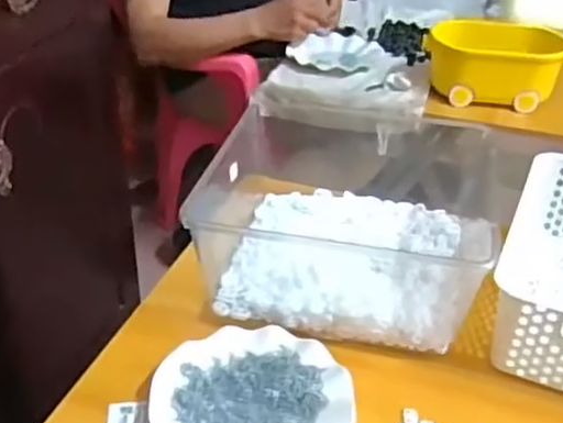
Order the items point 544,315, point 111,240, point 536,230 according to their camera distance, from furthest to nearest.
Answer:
point 111,240 > point 536,230 > point 544,315

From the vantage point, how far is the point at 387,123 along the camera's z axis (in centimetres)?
125.3

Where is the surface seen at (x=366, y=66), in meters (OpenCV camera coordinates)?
(0.163, -0.275, 1.364)

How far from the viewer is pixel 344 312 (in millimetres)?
698

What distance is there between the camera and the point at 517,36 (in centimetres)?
122.6

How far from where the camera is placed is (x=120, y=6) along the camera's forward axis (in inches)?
54.82

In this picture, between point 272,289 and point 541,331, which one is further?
point 272,289

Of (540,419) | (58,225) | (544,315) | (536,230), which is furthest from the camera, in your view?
(58,225)

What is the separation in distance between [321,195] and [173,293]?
0.248 metres

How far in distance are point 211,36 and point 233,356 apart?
84.1 centimetres

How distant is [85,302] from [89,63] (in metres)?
0.385

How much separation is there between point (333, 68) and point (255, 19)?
17.6 cm

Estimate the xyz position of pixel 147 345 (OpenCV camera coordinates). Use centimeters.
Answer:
(-14.0, 14.1, 72.9)

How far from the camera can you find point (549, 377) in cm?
66.8

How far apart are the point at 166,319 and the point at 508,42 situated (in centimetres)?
80.1

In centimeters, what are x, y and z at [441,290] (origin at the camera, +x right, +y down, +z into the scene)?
(17.4, 8.7, 76.1)

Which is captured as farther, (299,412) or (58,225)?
(58,225)

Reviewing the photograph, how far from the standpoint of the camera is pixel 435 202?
1.483m

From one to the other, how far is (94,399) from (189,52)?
883mm

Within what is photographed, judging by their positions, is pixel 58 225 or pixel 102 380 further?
pixel 58 225

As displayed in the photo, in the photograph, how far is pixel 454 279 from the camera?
0.770 m

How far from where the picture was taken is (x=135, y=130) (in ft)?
5.930

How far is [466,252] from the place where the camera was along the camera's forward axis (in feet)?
2.703
